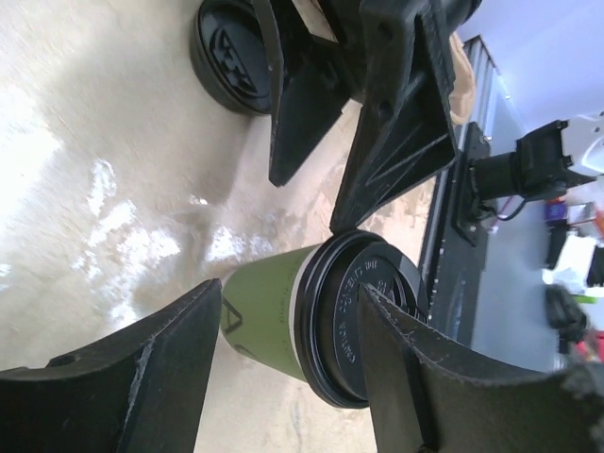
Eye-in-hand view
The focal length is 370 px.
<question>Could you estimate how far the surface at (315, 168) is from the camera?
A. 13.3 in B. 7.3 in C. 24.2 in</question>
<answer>A. 13.3 in</answer>
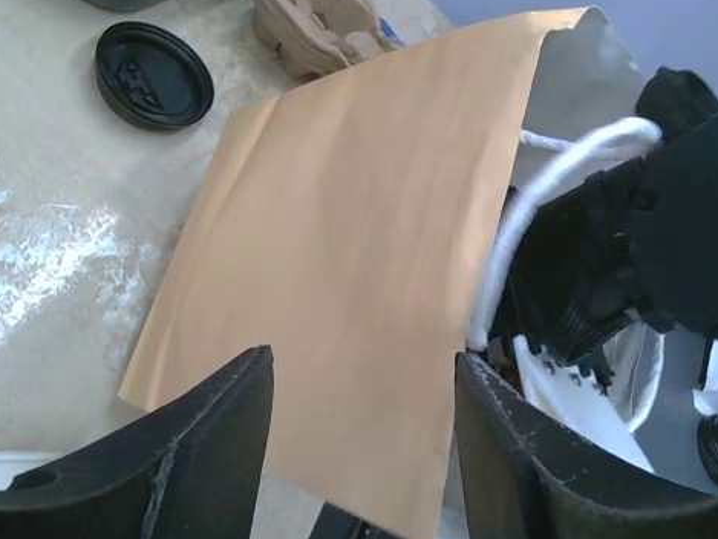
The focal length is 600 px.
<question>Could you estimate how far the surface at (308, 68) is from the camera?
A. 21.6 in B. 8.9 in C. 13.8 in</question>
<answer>A. 21.6 in</answer>
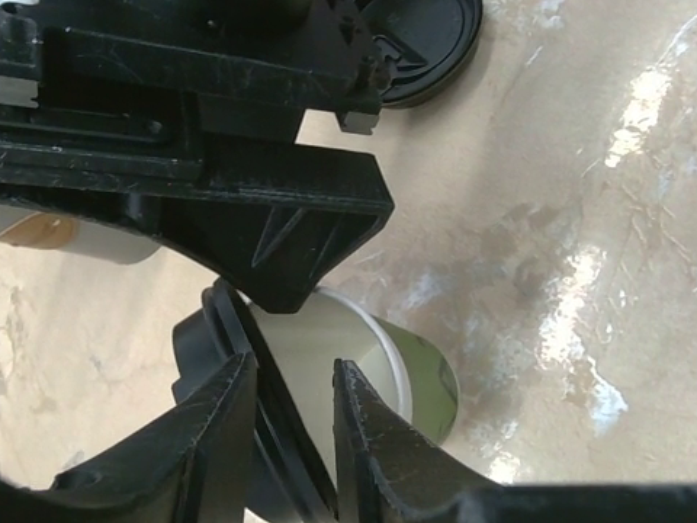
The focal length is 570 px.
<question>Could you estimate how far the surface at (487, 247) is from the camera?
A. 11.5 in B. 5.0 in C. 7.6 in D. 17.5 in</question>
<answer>A. 11.5 in</answer>
